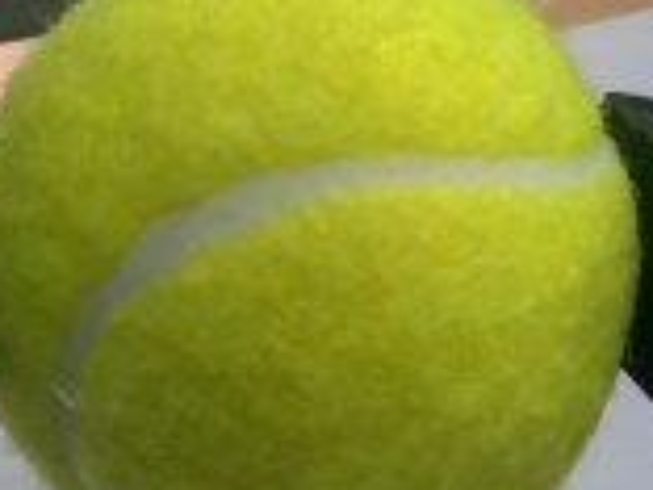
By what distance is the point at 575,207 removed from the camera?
0.087 meters

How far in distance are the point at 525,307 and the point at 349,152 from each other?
21 mm

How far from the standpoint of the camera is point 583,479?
1.021 ft

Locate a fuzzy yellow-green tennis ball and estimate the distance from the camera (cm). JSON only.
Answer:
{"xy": [303, 253], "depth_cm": 7.6}

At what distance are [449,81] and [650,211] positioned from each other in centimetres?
3.4

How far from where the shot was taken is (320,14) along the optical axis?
0.082 m

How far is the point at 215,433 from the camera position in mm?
80

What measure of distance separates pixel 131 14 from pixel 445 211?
0.114 ft

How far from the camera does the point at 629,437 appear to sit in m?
0.330

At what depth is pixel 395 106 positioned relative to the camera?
0.080 metres

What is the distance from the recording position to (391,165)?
7.8 centimetres

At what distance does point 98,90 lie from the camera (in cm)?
8.2

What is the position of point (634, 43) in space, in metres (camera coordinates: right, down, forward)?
(0.170, -0.113, 0.528)

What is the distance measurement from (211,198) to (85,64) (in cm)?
2.0

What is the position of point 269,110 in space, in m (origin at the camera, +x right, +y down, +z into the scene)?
(-0.005, -0.012, 0.078)
